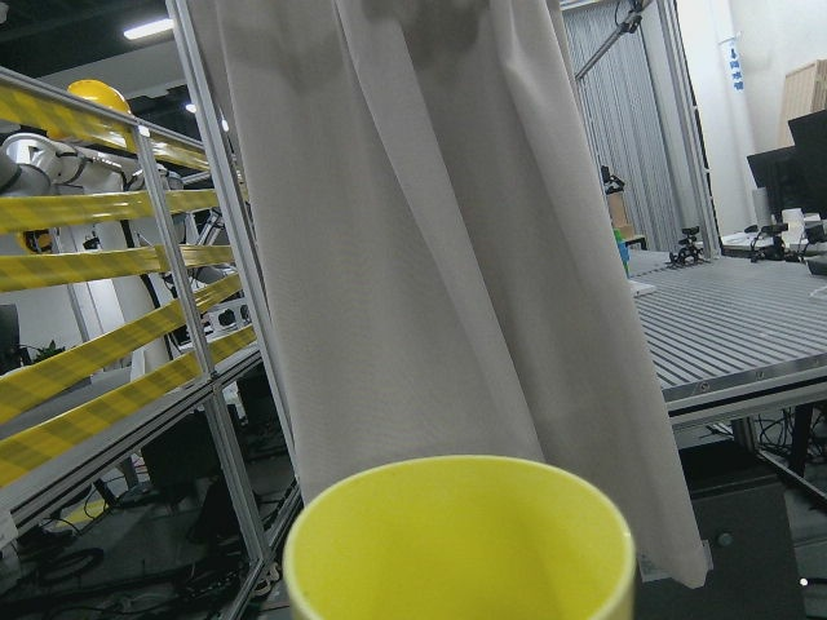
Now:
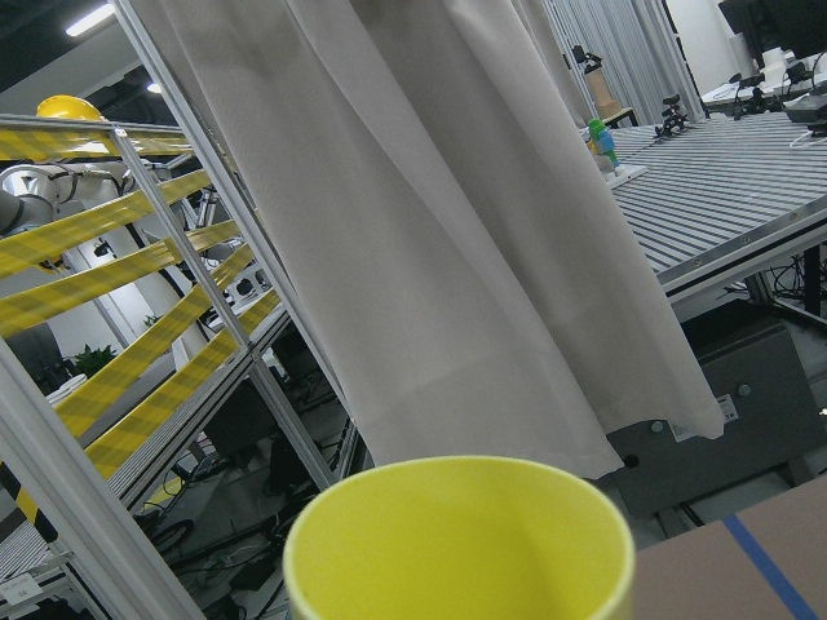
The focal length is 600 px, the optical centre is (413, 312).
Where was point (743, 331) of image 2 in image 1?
[733, 475]
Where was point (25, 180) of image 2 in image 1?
[31, 149]
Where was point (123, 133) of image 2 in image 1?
[146, 133]
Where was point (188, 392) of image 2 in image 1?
[133, 407]
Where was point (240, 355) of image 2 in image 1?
[201, 383]
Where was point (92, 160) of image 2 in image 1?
[107, 151]
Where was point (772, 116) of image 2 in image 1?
[791, 266]
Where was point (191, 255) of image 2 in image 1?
[179, 268]
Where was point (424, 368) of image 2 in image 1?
[389, 434]
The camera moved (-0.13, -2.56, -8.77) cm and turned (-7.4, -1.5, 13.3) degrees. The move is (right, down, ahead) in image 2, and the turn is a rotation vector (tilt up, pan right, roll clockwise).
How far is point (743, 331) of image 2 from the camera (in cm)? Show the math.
In image 1: (733, 475)
Lens distortion: small
Corrected for the turn = (733, 475) rotated by (7.4, 1.5, -13.3) degrees = (767, 318)
Shift in x = 767 - 743 = 24 px
Pixels from centre = 767 - 413 = 354 px
Depth = (focal length * move right - pixels from centre * move ahead) / shift = (600 * (-0.13) - 354 * (-8.77)) / 24 = (-78 - (-3104.58)) / 24 = 3026.58 / 24 = 126.1 cm
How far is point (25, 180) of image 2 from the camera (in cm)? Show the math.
In image 1: (31, 149)
Lens distortion: small
Corrected for the turn = (31, 149) rotated by (7.4, 1.5, -13.3) degrees = (4, 161)
Shift in x = 4 - 25 = -21 px
Pixels from centre = 4 - 413 = -409 px
Depth = (focal length * move right - pixels from centre * move ahead) / shift = (600 * (-0.13) - (-409) * (-8.77)) / (-21) = (-78 - 3586.93) / (-21) = -3664.93 / (-21) = 174.5 cm
